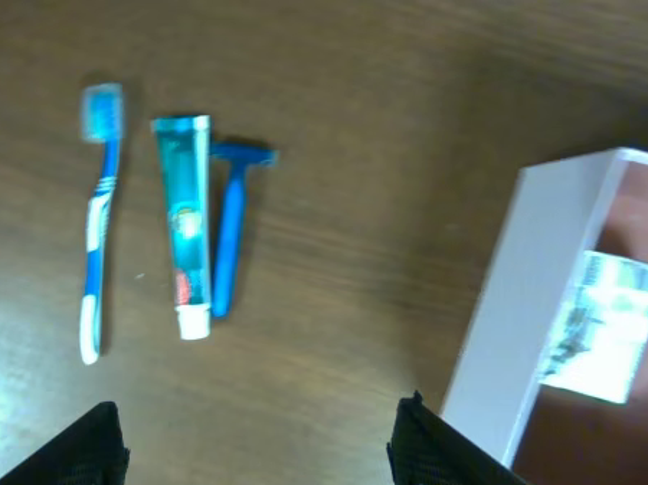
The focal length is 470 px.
If this photo were flipped top-to-bottom, on which side would the teal toothpaste tube appear, left or right?
Left.
To push the teal toothpaste tube away from the gripper, which side of it should your hand go on, right or left, as seen from the camera?
Right.
